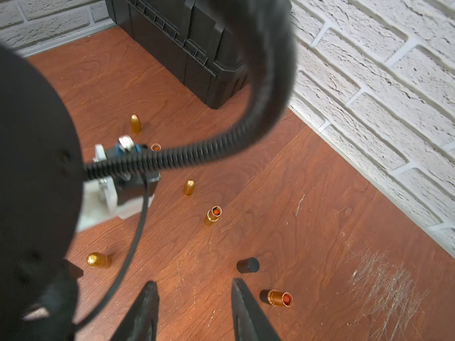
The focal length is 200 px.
The separation between the fingertips and the loose black cap at (247, 265) measures 235 mm.
Aligning the claw with the uncapped lipstick at (276, 298) in the gripper's frame takes 110 mm right and 187 mm down.
The distance between the lens and the uncapped lipstick at (276, 298) is 290 mm.
